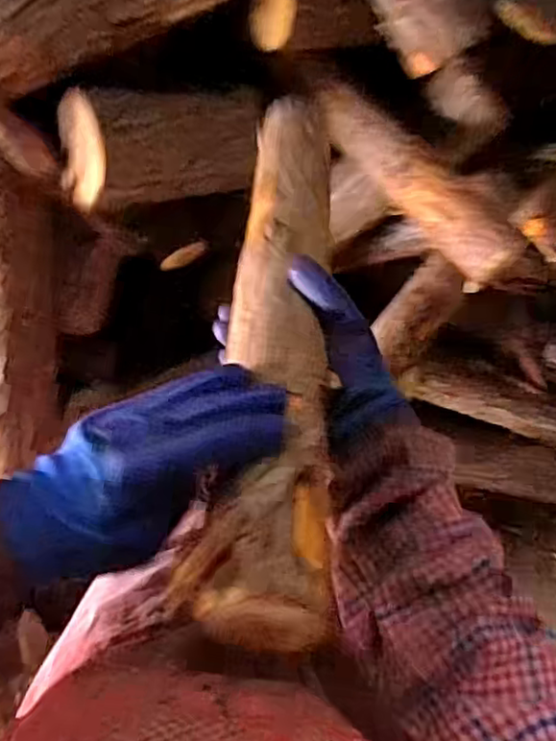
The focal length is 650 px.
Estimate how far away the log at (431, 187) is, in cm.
75.3
